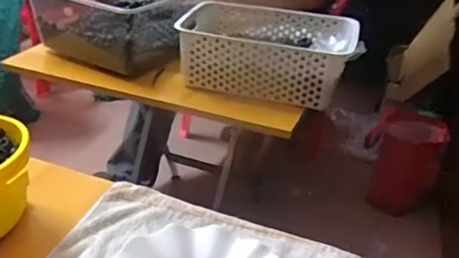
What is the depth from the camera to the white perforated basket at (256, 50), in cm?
97.1
